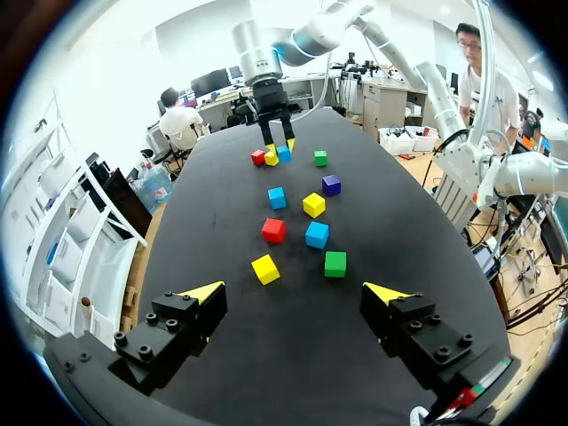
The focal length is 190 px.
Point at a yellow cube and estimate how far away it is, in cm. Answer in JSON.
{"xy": [267, 272], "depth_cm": 26.2}
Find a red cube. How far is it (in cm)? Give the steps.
Location: (275, 228)
Edges: (271, 242), (276, 219)
Size in pixels = sqrt((276 - 271)^2 + (242 - 219)^2) = 24 px
Physical size: about 4.0 cm
Depth = focal length * physical size / size in pixels = 190 * 4.0 / 24 = 31.7 cm
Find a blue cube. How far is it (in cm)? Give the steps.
Location: (318, 231)
Edges: (313, 247), (320, 223)
Size in pixels = sqrt((320 - 313)^2 + (247 - 223)^2) = 25 px
Physical size: about 4.1 cm
Depth = focal length * physical size / size in pixels = 190 * 4.1 / 25 = 31.2 cm
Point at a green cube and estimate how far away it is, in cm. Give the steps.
Location: (335, 259)
Edges: (335, 252), (335, 277)
Size in pixels = 277 - 252 = 25 px
Physical size: about 3.7 cm
Depth = focal length * physical size / size in pixels = 190 * 3.7 / 25 = 28.1 cm
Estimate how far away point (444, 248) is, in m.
0.261
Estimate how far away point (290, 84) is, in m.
2.436
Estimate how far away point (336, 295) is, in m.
0.251
